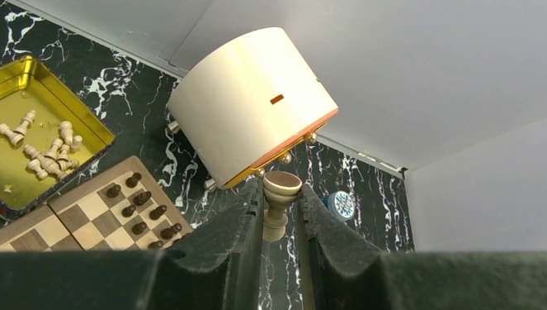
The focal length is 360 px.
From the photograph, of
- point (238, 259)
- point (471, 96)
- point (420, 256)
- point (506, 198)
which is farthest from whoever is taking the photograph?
point (506, 198)

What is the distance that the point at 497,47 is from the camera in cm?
66.0

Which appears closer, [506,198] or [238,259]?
[238,259]

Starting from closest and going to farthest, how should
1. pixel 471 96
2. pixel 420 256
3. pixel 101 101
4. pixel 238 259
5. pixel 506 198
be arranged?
pixel 420 256 → pixel 238 259 → pixel 101 101 → pixel 471 96 → pixel 506 198

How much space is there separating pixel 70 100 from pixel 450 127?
0.842 meters

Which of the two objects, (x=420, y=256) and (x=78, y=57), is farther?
(x=78, y=57)

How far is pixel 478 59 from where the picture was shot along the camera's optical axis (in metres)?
0.691

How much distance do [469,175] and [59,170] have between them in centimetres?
94.3

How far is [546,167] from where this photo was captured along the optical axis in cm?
80.2

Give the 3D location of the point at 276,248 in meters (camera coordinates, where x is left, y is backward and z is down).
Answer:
(-0.007, -0.704, 0.182)

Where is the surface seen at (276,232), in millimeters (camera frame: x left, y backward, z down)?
(-2, -149, 32)

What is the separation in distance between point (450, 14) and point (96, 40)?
63.3cm

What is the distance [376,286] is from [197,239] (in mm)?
62

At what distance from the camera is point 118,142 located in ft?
1.967

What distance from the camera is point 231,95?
509 millimetres

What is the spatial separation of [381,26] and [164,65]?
42.4cm

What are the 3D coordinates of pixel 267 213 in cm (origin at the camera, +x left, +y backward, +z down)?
(0.2, -14.4, 2.3)

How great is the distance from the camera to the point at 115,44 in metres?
0.667

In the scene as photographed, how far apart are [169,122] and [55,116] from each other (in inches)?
7.30

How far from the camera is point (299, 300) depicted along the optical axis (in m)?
0.687

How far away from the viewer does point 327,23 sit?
632mm

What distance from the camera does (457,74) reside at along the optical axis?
73.2cm
